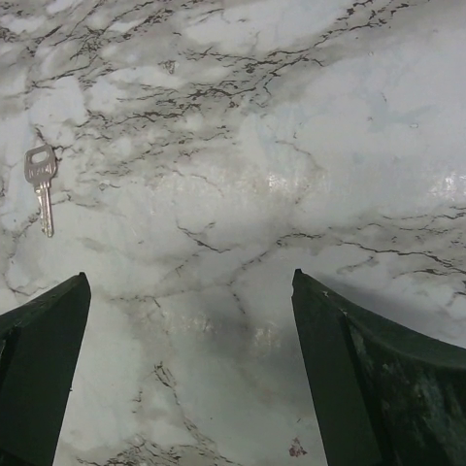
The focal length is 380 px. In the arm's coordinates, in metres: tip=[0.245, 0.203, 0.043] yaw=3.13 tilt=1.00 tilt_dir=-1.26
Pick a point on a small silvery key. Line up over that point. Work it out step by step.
Small silvery key: at (40, 162)
Going straight down, the gripper lands at: (220, 280)
Error right in the picture ~ -0.112 m
Error up in the picture ~ 0.067 m
Picture right, in the arm's axes = (cos(yaw), sin(yaw)) = (cos(3.13), sin(3.13)) = (-1.000, 0.012)
Picture up, in the arm's axes = (-sin(yaw), cos(yaw)) = (-0.012, -1.000)
Move = error right * picture right + error up * picture up = -0.112 * (-1.000, 0.012) + 0.067 * (-0.012, -1.000) = (0.111, -0.068) m
Goal = tip + move = (0.245, 0.203) + (0.111, -0.068) = (0.356, 0.135) m
Length of the move = sqrt(0.111**2 + (-0.068)**2) = 0.130 m
Already lined up (within 0.02 m)? 0.130 >= 0.02, so no
